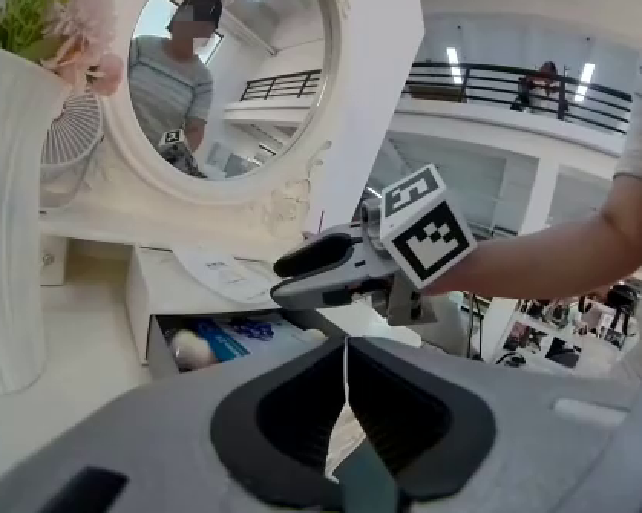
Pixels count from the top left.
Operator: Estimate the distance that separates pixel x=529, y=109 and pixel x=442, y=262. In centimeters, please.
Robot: ~352.8 cm
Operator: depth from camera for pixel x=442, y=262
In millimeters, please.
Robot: ~177 mm
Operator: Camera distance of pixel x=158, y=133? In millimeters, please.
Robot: ~344 mm
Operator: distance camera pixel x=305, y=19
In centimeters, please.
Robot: ~40.9 cm
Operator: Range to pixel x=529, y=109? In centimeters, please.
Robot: ~186.7 cm
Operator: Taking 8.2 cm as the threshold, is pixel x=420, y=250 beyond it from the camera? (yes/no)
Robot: yes
